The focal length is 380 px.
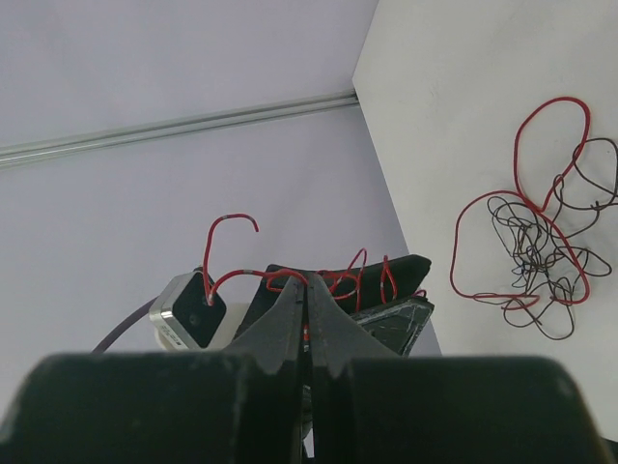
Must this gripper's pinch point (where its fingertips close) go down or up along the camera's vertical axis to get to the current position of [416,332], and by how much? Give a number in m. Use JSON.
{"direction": "down", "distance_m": 0.035}

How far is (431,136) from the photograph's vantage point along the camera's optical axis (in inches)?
23.49

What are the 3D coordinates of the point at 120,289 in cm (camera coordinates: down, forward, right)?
(10.6, 75.7, -38.4)

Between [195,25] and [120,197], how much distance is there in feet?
1.281

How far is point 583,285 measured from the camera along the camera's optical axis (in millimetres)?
377

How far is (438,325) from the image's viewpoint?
71.5 centimetres

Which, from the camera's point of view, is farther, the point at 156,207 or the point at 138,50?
the point at 156,207

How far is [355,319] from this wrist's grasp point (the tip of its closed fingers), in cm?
7.2

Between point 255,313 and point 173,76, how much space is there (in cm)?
61.7

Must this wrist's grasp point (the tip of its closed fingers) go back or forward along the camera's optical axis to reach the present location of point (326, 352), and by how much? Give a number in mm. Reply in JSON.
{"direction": "back", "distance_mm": 75}

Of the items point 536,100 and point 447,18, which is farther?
point 447,18

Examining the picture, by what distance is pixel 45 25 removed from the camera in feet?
1.801

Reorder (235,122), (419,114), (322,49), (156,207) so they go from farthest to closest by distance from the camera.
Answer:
(235,122) → (156,207) → (322,49) → (419,114)

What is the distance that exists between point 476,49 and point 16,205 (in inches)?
34.76

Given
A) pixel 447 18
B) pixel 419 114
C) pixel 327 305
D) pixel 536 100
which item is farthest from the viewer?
pixel 419 114

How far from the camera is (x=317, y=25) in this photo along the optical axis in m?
0.683

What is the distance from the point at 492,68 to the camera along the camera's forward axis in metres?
0.434

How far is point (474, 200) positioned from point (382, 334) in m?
0.389

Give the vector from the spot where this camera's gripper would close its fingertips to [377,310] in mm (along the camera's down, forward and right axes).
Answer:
(23, 58, 38)

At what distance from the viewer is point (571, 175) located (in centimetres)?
36.4

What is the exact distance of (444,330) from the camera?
2.282 feet

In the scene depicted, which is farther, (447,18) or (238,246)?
(238,246)

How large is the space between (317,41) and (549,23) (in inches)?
18.07

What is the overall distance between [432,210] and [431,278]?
0.139 metres

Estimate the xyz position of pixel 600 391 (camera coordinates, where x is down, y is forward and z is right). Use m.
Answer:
(0.158, 0.385, 0.299)

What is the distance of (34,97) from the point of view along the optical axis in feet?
2.202

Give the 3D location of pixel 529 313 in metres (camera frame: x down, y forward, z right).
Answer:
(0.094, 0.461, 0.271)
